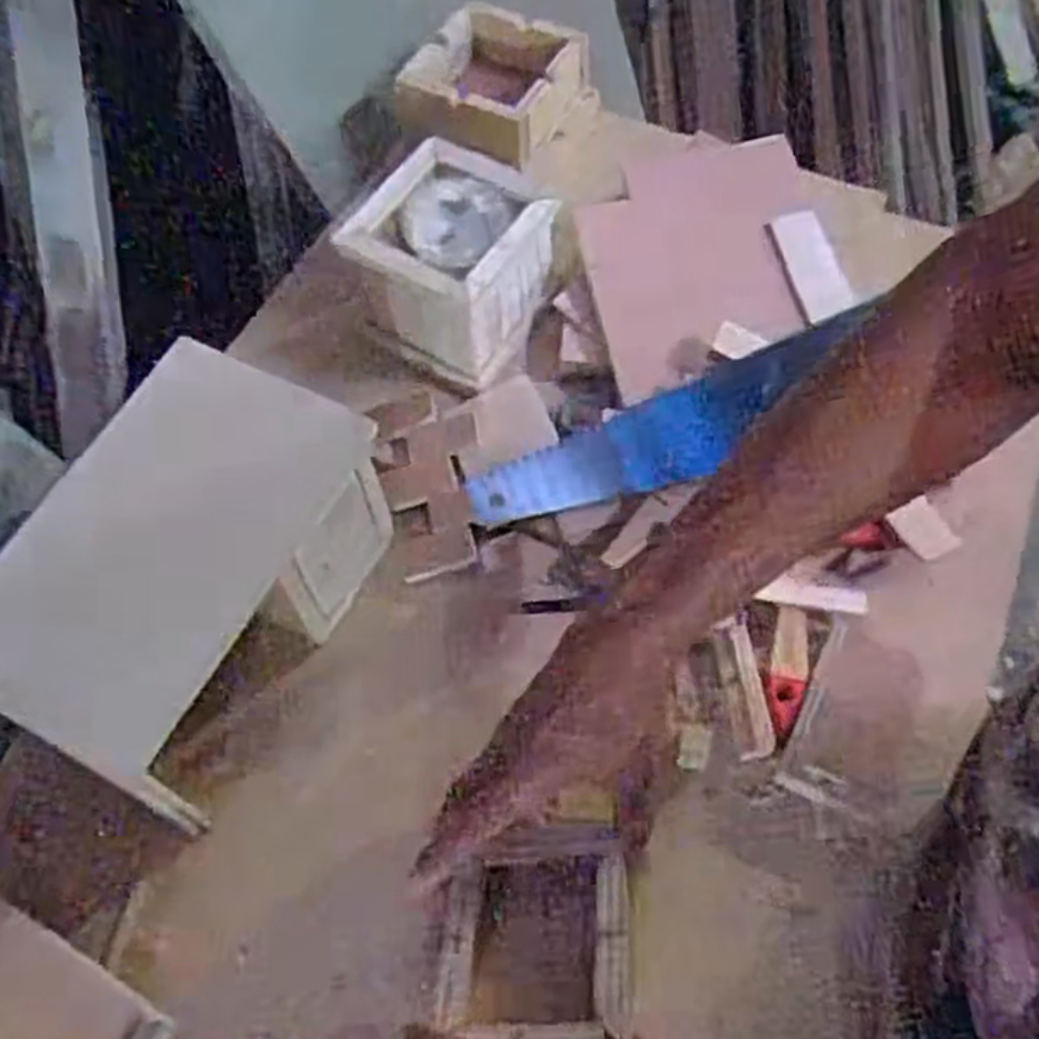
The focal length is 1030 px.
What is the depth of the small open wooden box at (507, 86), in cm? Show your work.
Edges: (408, 59), (592, 113)
Real size ≈ 15.3 cm
Size in pixels = sqrt((592 - 408)^2 + (113 - 59)^2) = 192 px
Depth = focal length * real size / size in pixels = 1030 * 15.3 / 192 = 82.1 cm
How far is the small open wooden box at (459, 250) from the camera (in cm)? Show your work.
Edges: (356, 206), (519, 368)
Real size ≈ 16.2 cm
Size in pixels = sqrt((519 - 356)^2 + (368 - 206)^2) = 230 px
Depth = focal length * real size / size in pixels = 1030 * 16.2 / 230 = 72.5 cm
